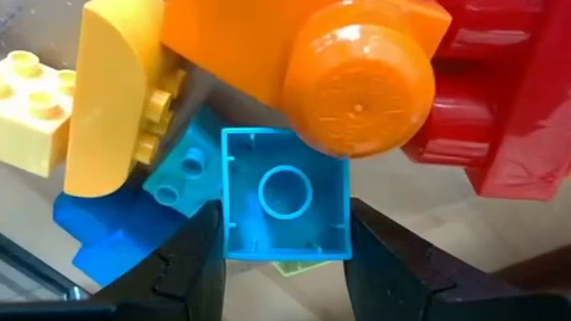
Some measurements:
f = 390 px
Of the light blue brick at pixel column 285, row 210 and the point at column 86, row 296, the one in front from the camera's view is the light blue brick at pixel column 285, row 210.
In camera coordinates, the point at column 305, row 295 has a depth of 198 millimeters.
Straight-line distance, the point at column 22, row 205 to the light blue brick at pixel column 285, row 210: 149 millimeters.
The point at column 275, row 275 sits 191 millimeters from the camera.
